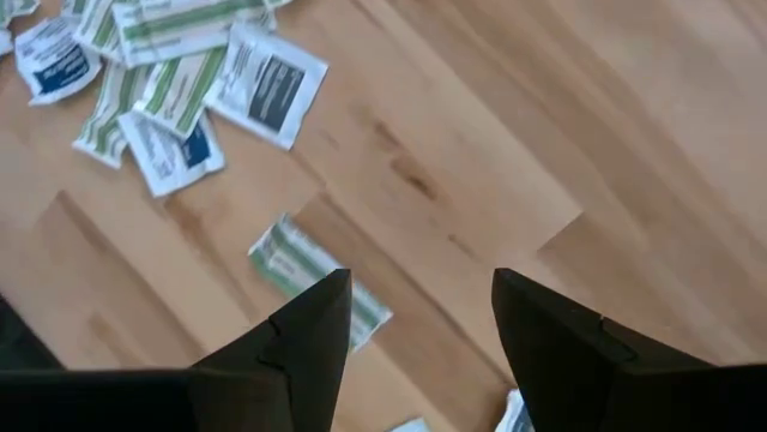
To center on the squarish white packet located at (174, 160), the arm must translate left.
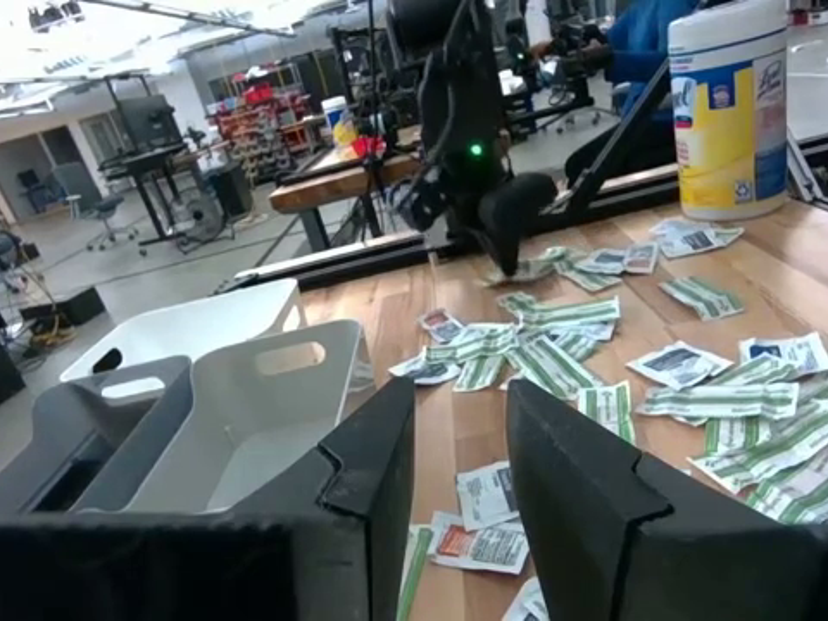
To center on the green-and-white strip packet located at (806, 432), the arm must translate right.
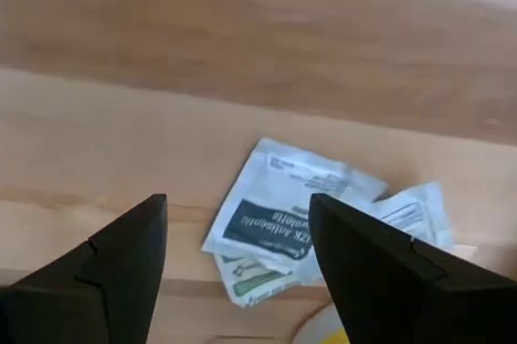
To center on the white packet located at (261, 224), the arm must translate right.
